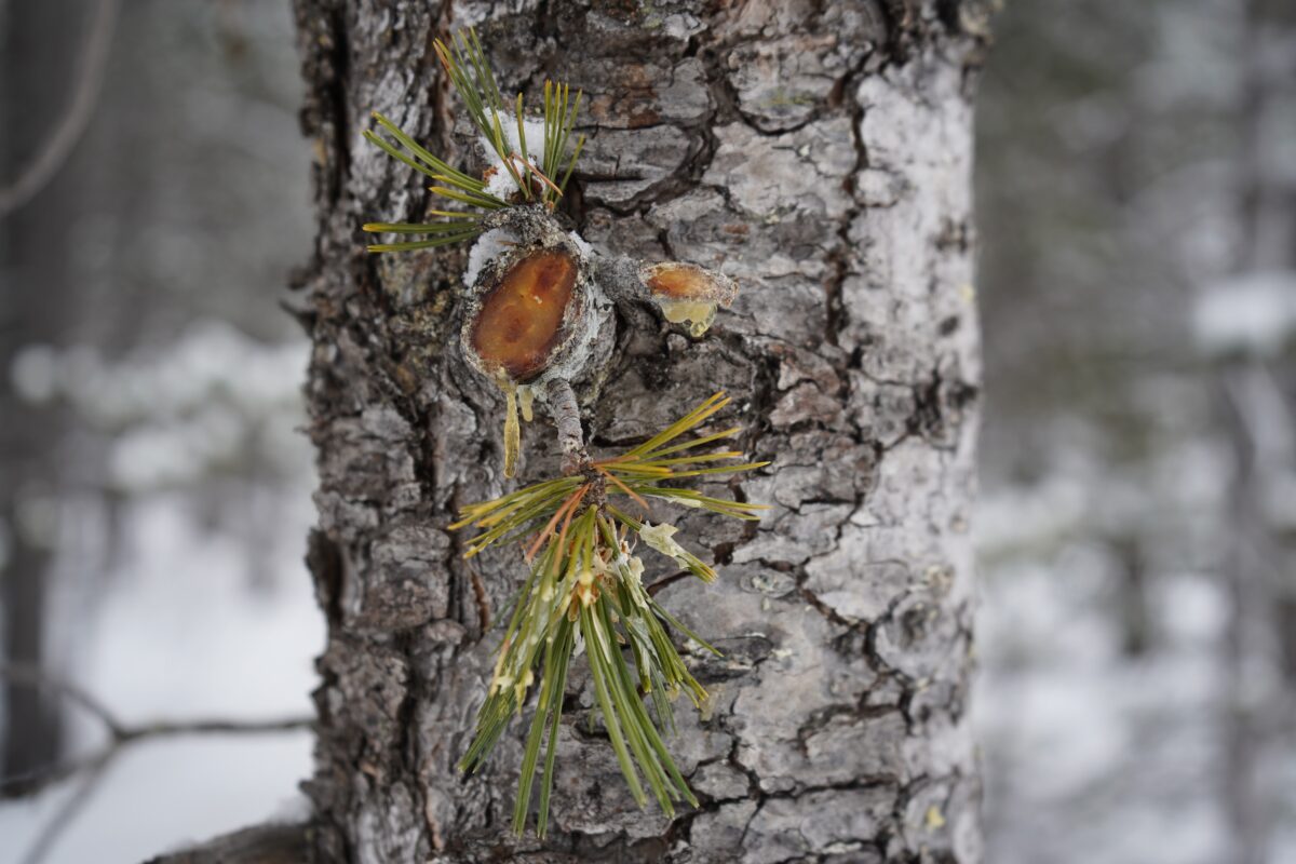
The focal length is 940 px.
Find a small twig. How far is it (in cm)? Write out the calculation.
Pixel: (568, 427)
Edge pixels: (557, 378), (578, 473)
Span in the image = sqrt((578 - 557)**2 + (473 - 378)**2) = 97 px
Real span ~ 2.4 cm
Distance from the camera = focal length * real span / span in the image = 940 * 2.4 / 97 = 23.3 cm
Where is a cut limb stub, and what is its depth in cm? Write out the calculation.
Pixel: (688, 293)
Edge pixels: (639, 277), (727, 305)
Span in the image = sqrt((727 - 639)**2 + (305 - 277)**2) = 92 px
Real span ~ 2.3 cm
Distance from the camera = focal length * real span / span in the image = 940 * 2.3 / 92 = 23.5 cm
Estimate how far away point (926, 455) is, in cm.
30.2
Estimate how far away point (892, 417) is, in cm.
29.2
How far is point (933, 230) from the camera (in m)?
0.30
